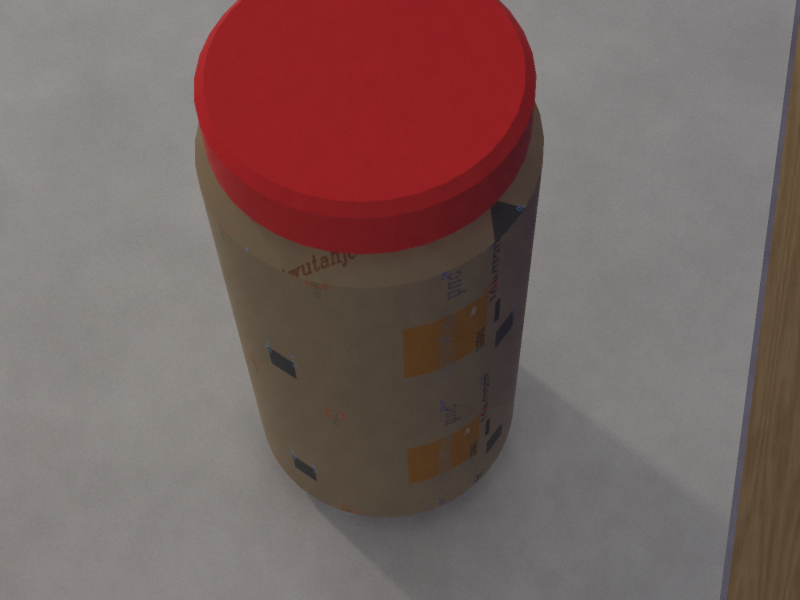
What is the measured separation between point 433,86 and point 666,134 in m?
0.181

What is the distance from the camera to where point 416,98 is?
0.228 metres

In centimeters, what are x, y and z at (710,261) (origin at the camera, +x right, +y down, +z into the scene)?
(8.8, -1.1, 37.0)

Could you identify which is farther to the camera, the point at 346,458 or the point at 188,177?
the point at 188,177

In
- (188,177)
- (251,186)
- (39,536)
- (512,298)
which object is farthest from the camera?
(188,177)

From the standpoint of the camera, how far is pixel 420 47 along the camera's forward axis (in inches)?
9.20

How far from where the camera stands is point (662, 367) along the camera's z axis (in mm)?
353

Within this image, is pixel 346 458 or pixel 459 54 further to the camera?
pixel 346 458

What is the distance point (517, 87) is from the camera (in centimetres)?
22.9

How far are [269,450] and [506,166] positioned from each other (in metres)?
0.143

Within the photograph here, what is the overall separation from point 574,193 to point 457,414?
11.8 centimetres

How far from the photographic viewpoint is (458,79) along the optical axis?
0.230m

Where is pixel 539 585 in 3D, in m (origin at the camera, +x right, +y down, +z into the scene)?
(0.035, 0.071, 0.323)

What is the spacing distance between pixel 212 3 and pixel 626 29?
134 millimetres

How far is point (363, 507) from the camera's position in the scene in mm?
322

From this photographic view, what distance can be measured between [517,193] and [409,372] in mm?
45

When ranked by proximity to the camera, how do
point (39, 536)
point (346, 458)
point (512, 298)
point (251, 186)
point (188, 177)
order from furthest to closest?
1. point (188, 177)
2. point (39, 536)
3. point (346, 458)
4. point (512, 298)
5. point (251, 186)

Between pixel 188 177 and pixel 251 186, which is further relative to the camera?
pixel 188 177

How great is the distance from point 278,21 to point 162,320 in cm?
14.6

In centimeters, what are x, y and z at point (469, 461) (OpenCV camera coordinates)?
(1.7, 3.9, 31.5)

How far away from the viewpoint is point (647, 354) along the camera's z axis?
1.167ft

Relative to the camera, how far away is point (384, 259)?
0.756 ft

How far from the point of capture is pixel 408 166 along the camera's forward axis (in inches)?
8.67
